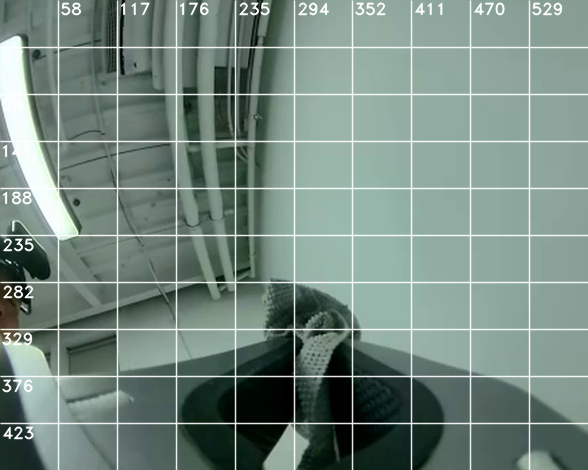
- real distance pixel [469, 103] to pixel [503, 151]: 120 millimetres
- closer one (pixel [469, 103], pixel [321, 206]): pixel [469, 103]
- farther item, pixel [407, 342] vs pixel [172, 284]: pixel [172, 284]
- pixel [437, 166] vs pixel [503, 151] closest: pixel [503, 151]
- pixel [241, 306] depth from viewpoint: 1957 millimetres
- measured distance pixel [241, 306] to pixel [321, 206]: 1535 millimetres
